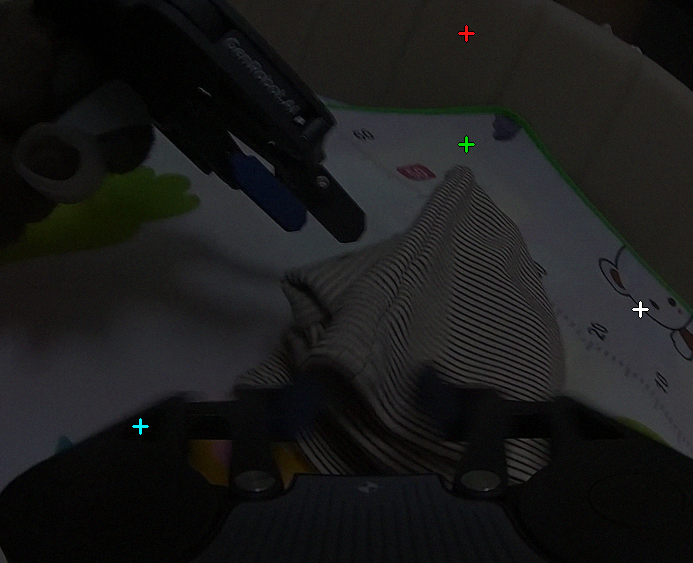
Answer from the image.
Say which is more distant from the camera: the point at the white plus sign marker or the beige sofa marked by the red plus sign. the beige sofa marked by the red plus sign
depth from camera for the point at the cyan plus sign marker ~7.4 cm
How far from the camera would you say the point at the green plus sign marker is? ~56.5 cm
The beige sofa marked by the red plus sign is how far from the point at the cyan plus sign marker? ~65.5 cm
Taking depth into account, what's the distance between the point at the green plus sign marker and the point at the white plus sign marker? ~36.3 cm
